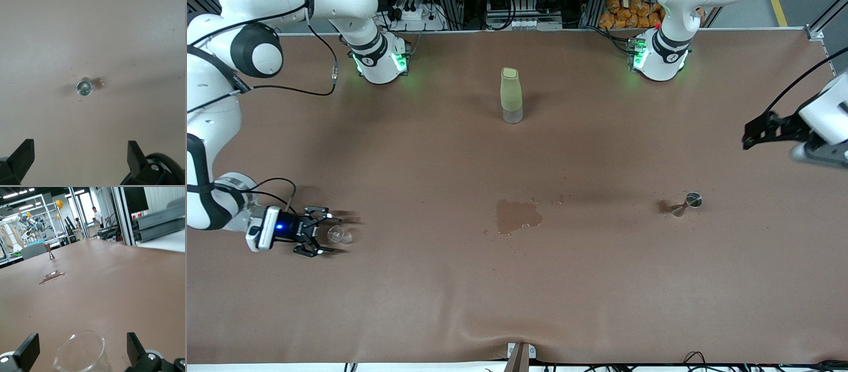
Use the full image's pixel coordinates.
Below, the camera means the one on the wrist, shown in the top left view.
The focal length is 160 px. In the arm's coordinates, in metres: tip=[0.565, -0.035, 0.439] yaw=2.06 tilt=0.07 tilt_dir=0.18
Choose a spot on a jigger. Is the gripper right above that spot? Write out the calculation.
Jigger: at (84, 87)
Where the gripper would land: (89, 92)
Error right in the image ≈ -0.017 m
Error up in the image ≈ 0.016 m
Image right, in the arm's axes = (cos(yaw), sin(yaw)) = (cos(2.06), sin(2.06)) = (-0.470, 0.883)
Image up, in the arm's axes = (-sin(yaw), cos(yaw)) = (-0.883, -0.470)
Move = error right × image right + error up × image up = -0.017 × (-0.470, 0.883) + 0.016 × (-0.883, -0.470) = (-0.006, -0.023) m
Goal = tip + move = (0.565, -0.035) + (-0.006, -0.023) = (0.559, -0.058) m
Distance to move = √((-0.006)² + (-0.023)²) = 0.024 m
Lined up (within 0.02 m)? 0.024 ≥ 0.02, so no
